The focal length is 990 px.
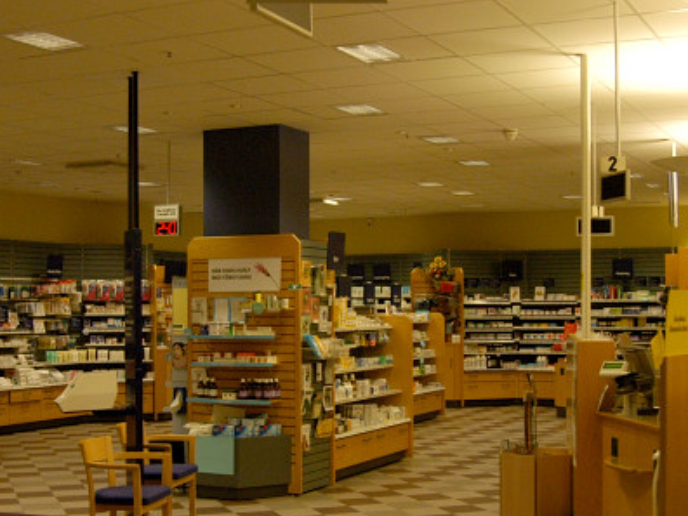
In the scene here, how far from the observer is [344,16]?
22.7ft

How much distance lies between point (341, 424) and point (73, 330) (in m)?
7.41

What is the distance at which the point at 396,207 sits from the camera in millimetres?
21193

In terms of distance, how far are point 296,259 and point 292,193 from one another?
1438 mm

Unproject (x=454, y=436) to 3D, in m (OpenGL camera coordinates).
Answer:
(1.55, -2.51, -13.84)

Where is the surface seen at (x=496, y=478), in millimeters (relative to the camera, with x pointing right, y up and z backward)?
(1626, -2360, -10536)

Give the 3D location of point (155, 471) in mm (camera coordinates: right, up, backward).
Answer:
(-1439, -1631, -7471)

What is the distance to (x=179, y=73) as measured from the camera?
868 cm

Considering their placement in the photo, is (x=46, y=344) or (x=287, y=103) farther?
(x=46, y=344)

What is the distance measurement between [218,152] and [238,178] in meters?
0.50

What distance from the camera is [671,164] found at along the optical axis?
7.39 m

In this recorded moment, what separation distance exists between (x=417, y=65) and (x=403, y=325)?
15.2 feet

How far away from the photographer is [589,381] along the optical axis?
6.48m

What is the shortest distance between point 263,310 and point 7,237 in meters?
9.54

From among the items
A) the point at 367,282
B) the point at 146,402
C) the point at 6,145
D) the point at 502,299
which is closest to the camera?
the point at 6,145

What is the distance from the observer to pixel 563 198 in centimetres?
1933

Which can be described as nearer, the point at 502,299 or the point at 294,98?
the point at 294,98

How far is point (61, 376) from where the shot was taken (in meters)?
14.7

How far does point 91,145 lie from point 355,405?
4805mm

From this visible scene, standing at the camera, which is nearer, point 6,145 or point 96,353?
point 6,145

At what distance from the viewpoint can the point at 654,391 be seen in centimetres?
598

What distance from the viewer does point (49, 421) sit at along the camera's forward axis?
573 inches

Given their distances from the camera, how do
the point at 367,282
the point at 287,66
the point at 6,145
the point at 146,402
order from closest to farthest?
the point at 287,66 → the point at 6,145 → the point at 146,402 → the point at 367,282
